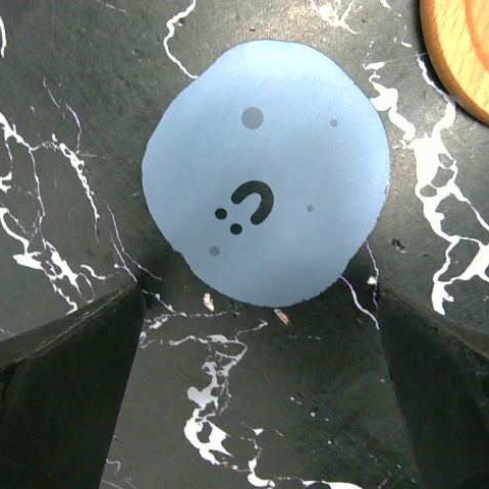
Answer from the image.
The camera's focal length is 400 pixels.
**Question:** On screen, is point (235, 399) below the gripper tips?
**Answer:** yes

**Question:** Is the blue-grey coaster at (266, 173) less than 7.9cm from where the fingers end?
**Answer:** yes

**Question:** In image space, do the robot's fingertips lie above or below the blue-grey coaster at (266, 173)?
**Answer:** below

